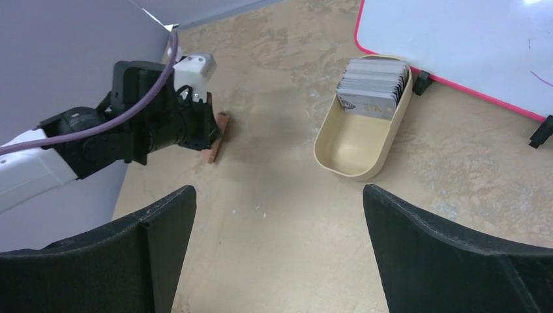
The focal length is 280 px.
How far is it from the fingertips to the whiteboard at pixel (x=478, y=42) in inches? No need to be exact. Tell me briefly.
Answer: Roughly 13 in.
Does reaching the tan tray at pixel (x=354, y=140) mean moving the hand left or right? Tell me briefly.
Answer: Right.
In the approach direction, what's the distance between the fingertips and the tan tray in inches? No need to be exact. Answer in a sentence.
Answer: That'd be 9 in.
